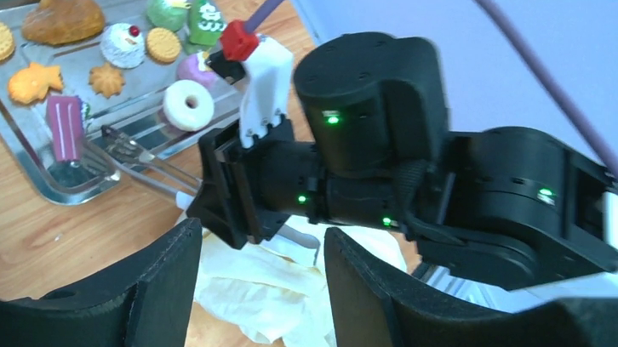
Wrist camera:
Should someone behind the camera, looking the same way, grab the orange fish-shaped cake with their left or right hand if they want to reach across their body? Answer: Right
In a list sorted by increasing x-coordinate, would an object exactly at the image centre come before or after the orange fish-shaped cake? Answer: After
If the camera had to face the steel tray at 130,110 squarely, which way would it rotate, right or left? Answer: Left
